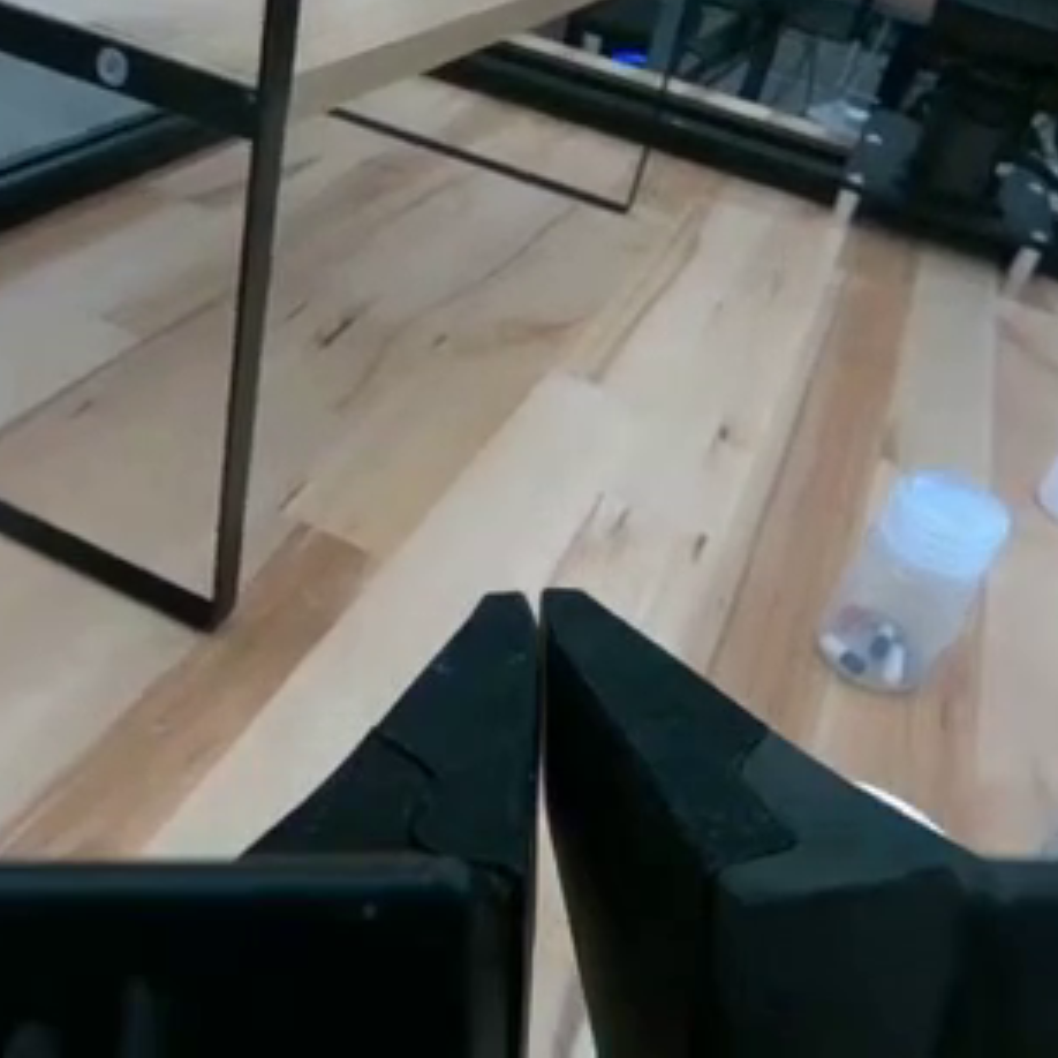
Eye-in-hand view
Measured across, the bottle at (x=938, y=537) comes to 3.1 centimetres.
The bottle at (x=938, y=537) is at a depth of 30.6 centimetres.
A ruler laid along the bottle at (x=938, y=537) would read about 6.7 centimetres.
